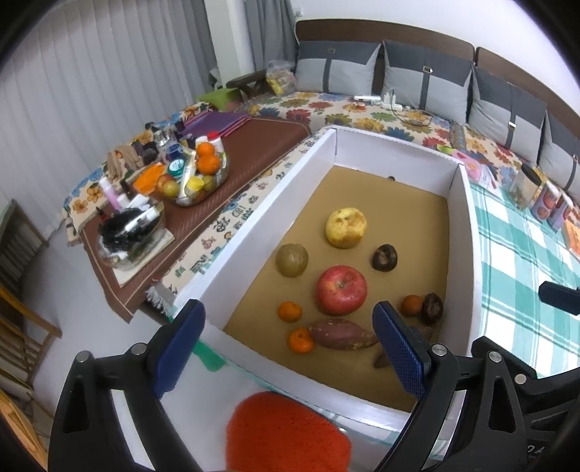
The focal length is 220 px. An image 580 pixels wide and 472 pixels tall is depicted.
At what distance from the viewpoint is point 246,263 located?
0.993 ft

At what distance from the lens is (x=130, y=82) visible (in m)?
1.579

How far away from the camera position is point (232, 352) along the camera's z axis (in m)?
0.186

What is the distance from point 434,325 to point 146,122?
3065 mm

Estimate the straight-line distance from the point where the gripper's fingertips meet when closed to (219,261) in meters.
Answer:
0.150

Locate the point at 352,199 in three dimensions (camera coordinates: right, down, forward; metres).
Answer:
(0.133, -0.083, 0.438)

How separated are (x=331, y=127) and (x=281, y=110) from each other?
29.38 inches

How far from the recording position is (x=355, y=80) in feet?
3.538

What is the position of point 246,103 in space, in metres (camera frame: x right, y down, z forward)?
(-0.257, -0.869, 1.216)

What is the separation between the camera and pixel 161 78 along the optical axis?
1.863 meters

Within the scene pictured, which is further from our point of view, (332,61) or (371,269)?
(332,61)

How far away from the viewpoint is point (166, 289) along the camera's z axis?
355 millimetres

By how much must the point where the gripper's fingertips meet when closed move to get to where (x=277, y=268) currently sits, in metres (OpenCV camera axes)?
(-0.014, 0.007, 0.203)

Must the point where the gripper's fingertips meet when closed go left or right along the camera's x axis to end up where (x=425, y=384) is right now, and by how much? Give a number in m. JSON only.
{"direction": "right", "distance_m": 0.047}

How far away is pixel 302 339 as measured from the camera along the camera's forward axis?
0.845ft

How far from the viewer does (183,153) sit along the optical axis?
681mm

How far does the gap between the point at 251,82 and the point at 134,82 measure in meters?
1.713

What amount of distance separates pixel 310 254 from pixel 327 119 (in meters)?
0.843

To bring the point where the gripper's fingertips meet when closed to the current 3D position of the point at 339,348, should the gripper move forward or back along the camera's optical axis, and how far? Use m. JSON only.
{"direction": "forward", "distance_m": 0.116}

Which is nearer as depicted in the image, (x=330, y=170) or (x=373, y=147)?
(x=373, y=147)

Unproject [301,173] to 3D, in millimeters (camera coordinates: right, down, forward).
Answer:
(24, -113, 370)

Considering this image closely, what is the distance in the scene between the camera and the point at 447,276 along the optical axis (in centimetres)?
30.2

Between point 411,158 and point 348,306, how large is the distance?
35.4cm

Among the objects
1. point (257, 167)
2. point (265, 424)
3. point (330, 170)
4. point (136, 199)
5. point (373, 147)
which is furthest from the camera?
point (257, 167)

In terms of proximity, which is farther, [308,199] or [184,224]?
[184,224]

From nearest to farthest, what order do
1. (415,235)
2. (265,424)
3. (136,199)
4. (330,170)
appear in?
1. (265,424)
2. (415,235)
3. (330,170)
4. (136,199)

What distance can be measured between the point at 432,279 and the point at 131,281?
0.660 metres
